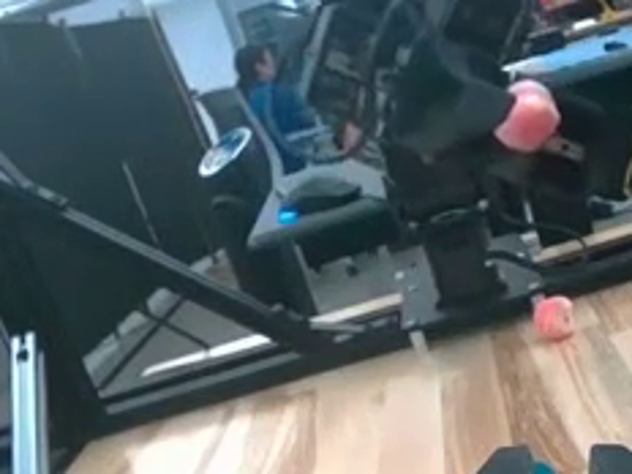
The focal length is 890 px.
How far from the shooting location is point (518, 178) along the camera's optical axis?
524 mm

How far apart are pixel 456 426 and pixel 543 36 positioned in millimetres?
1076

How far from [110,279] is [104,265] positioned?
0.016 metres

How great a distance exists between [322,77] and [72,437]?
435mm

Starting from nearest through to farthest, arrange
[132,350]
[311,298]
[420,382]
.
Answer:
[420,382] < [132,350] < [311,298]

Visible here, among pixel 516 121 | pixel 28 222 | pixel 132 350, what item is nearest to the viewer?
pixel 516 121

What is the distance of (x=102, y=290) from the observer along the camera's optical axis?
2.765ft

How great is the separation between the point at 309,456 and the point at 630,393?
225 mm

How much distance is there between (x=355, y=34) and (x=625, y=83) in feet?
2.289

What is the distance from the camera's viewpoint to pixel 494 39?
1.757 feet

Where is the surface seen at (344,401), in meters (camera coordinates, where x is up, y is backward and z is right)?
(-0.128, -0.683, 0.024)

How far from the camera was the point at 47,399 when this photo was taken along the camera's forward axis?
0.773 metres

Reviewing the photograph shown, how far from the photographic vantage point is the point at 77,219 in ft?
2.507

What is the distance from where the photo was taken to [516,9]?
0.529m

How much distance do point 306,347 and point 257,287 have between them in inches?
14.54

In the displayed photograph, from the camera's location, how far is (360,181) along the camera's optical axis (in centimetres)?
118.6

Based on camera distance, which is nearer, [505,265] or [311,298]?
[505,265]

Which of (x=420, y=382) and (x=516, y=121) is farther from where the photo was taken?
(x=420, y=382)

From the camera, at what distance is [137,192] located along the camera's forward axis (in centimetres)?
407.0

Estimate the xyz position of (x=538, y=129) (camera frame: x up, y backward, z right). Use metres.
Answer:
(0.059, -0.474, 0.121)

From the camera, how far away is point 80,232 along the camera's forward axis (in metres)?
0.766

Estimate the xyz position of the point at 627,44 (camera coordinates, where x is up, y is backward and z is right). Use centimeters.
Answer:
(26.3, -117.6, 42.5)
